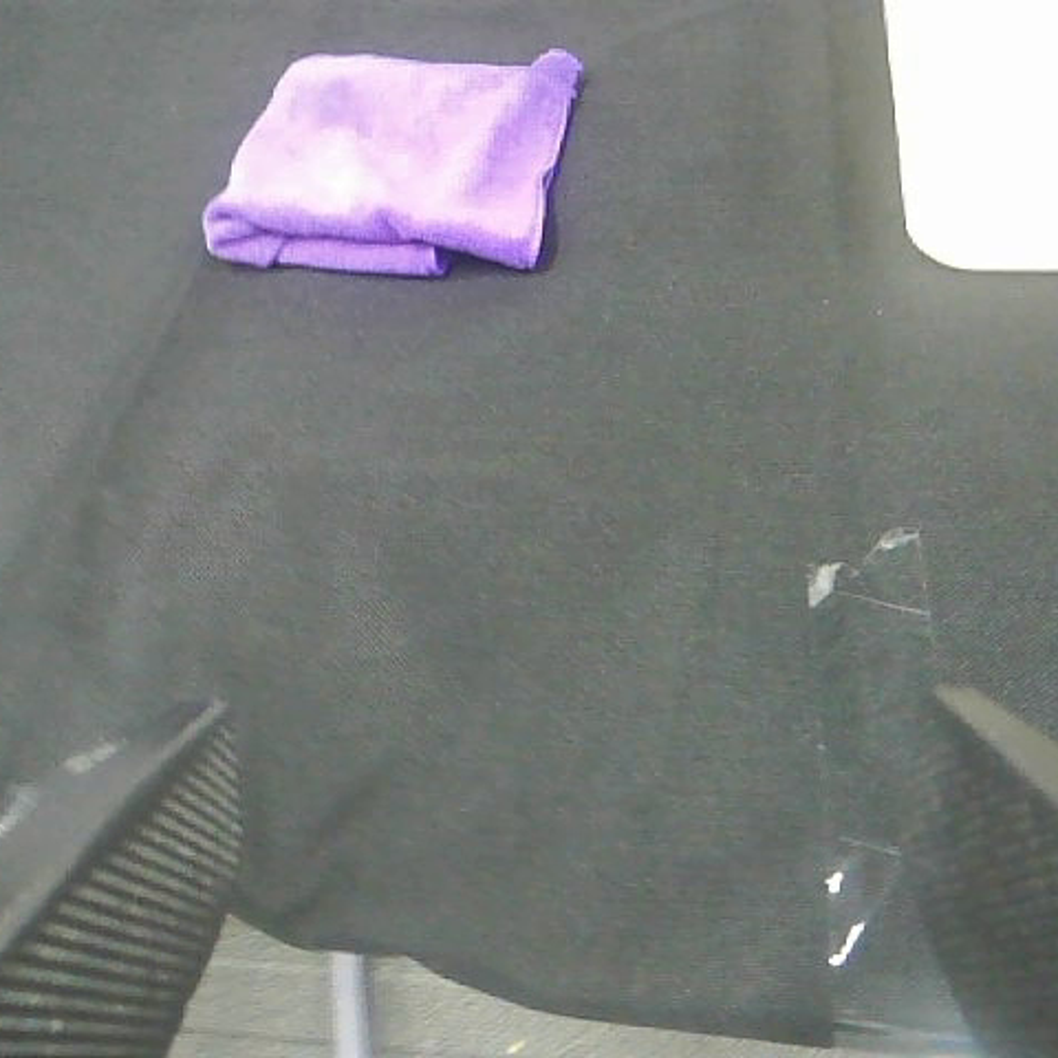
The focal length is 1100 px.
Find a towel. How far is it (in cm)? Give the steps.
Pixel: (382, 164)
Endpoints: (233, 169), (557, 160)
Size in pixels = sqrt((557 - 233)^2 + (169 - 160)^2) = 324 px
Real size: about 16.9 cm
Distance from the camera = focal length * real size / size in pixels = 1100 * 16.9 / 324 = 57.4 cm
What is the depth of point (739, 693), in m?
0.40
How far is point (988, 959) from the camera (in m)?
0.10
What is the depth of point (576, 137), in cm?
58.8
